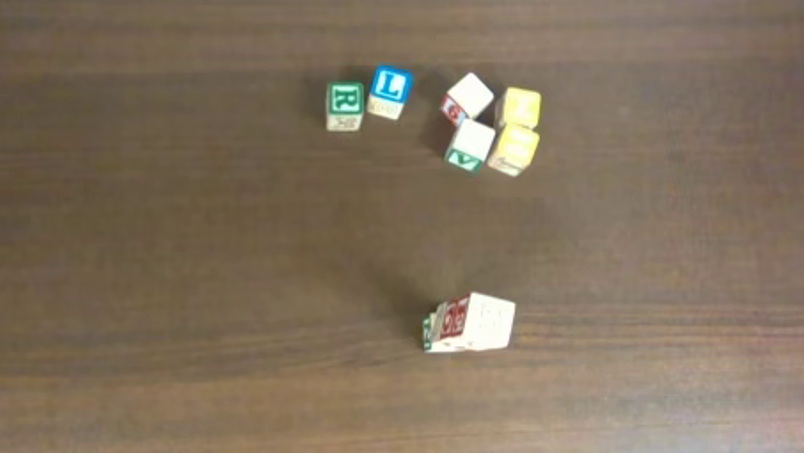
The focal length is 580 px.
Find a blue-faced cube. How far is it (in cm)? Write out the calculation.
Pixel: (391, 82)
Opposite edges: (379, 116), (397, 67)
Size in pixels = √((397 - 379)² + (116 - 67)²) = 52 px
Physical size ≈ 4.3 cm
Depth = focal length × physical size / size in pixels = 580 × 4.3 / 52 = 48.0 cm
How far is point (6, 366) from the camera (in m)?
0.47
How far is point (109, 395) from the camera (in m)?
0.47
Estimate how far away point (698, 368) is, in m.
0.50
